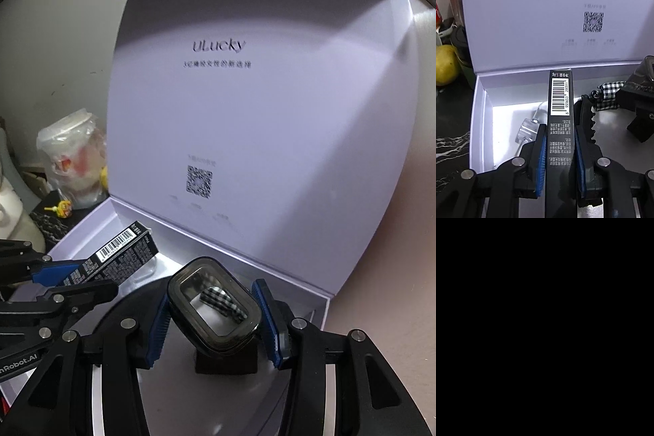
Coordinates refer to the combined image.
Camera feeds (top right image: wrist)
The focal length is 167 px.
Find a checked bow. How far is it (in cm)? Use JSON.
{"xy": [610, 93], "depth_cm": 17.9}
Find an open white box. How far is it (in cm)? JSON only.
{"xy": [478, 120], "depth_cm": 12.8}
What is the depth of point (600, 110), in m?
0.196
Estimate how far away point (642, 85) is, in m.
0.118
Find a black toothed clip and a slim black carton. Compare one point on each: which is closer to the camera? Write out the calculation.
Black toothed clip: pixel (588, 120), depth ≈ 16.3 cm
Slim black carton: pixel (559, 134), depth ≈ 10.4 cm
Depths: 10.4 < 16.3
Closer to the camera: slim black carton
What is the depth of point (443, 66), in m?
0.174
